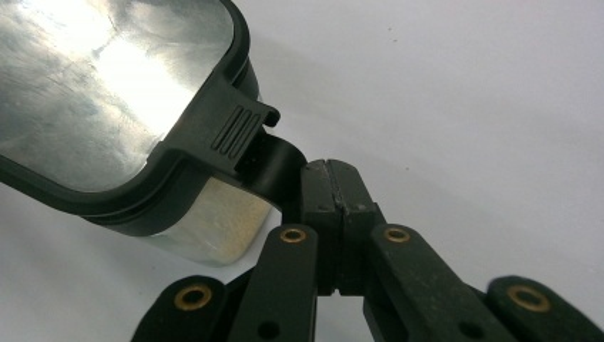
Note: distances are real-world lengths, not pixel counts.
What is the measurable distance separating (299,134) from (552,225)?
13.0 centimetres

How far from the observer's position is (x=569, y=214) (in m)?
0.140

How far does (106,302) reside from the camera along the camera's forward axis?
0.514 ft

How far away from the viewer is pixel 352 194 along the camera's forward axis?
0.082 m

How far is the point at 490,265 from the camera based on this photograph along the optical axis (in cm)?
13.6

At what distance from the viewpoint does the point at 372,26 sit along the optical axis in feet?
0.695

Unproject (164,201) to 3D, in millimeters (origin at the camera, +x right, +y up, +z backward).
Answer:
(-37, -8, -84)

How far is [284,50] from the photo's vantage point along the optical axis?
0.705ft

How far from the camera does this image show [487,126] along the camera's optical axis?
0.165 meters

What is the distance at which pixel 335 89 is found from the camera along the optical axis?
19.3 centimetres

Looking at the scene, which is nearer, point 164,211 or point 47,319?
point 164,211

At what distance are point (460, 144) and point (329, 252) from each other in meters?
0.121

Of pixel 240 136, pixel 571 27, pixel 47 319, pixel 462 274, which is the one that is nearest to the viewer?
pixel 240 136

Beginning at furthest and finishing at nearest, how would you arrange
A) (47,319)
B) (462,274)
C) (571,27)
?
1. (571,27)
2. (47,319)
3. (462,274)

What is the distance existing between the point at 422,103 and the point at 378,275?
0.138 m

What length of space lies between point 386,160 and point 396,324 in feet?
0.372

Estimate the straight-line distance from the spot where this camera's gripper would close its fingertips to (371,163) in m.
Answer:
0.062

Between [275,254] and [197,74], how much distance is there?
6.1cm

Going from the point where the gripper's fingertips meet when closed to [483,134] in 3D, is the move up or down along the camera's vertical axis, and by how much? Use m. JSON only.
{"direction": "up", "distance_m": 0.026}

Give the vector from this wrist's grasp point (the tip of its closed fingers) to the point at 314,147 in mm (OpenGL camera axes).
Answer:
(-2, 20, -64)

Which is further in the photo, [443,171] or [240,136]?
[443,171]

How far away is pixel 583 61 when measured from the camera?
17.3 cm

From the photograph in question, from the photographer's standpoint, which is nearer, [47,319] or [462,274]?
[462,274]

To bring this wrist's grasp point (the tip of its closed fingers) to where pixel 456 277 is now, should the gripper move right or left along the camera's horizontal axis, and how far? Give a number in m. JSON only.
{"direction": "right", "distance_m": 0.020}

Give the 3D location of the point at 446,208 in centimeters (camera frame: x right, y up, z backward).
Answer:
(7.0, -1.8, -15.0)

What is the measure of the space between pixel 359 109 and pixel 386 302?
136 mm

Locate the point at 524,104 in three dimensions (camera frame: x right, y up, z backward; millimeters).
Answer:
(122, 36, -167)
